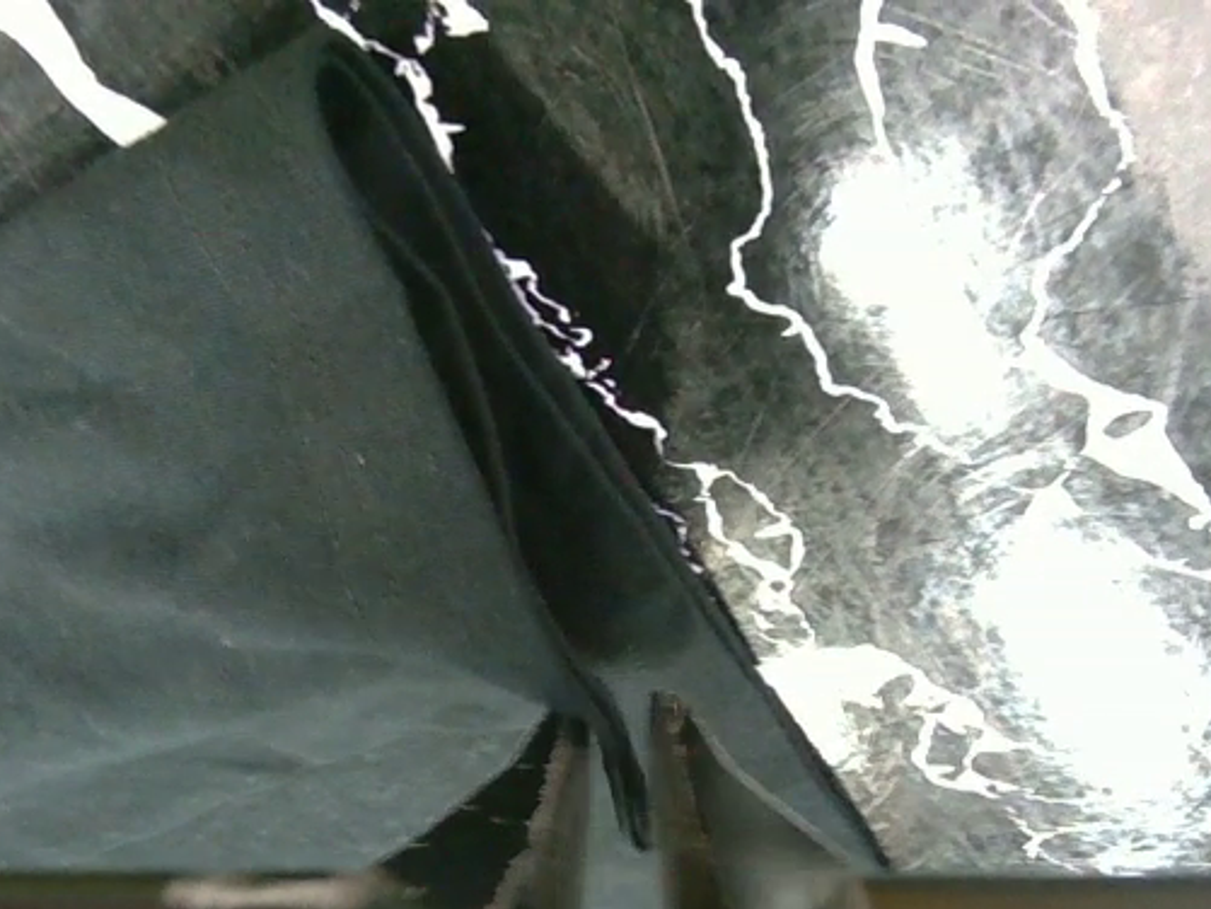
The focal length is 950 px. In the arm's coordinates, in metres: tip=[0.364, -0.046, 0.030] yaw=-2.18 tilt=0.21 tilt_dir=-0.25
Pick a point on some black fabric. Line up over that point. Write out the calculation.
Black fabric: at (245, 513)
Going straight down, the gripper lands at: (626, 635)
Offset right in the image ≈ -0.059 m
Offset up in the image ≈ 0.026 m
Image right, in the arm's axes = (cos(yaw), sin(yaw)) = (cos(-2.18), sin(-2.18)) = (-0.572, -0.820)
Image up, in the arm's axes = (-sin(yaw), cos(yaw)) = (0.820, -0.572)
Move = offset right × image right + offset up × image up = -0.059 × (-0.572, -0.820) + 0.026 × (0.820, -0.572) = (0.055, 0.034) m
New position = tip + move = (0.364, -0.046) + (0.055, 0.034) = (0.419, -0.012) m
Length of the move = √(0.055² + 0.034²) = 0.065 m
Already lined up (within 0.02 m)? 0.065 ≥ 0.02, so no
